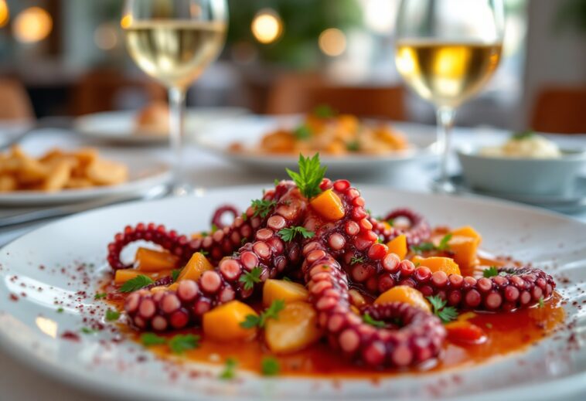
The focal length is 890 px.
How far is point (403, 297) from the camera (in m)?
0.412
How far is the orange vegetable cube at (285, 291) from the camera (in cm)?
41.7
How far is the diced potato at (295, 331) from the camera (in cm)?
37.6
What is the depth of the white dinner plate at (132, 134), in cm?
94.5
